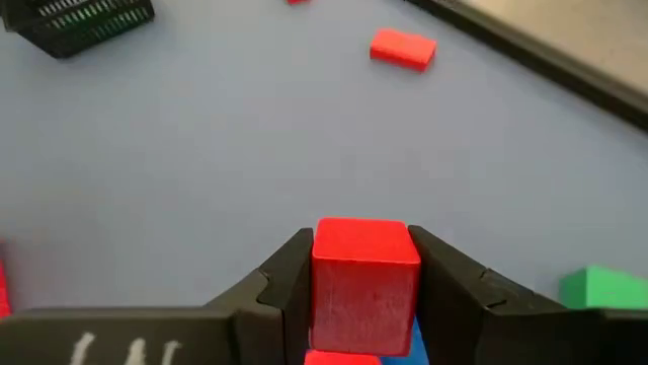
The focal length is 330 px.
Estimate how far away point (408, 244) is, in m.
0.092
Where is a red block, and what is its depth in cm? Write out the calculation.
Pixel: (365, 266)
Edge pixels: (312, 283), (417, 290)
Size in the image = √((417 - 312)² + (290 - 283)²) = 105 px
Actual size ≈ 2.6 cm
Distance from the camera = focal length · actual size / size in the image = 330 · 2.6 / 105 = 8.2 cm
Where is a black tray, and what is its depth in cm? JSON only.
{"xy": [76, 25], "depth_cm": 35.9}
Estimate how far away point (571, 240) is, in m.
0.223
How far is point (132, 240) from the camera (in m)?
0.256
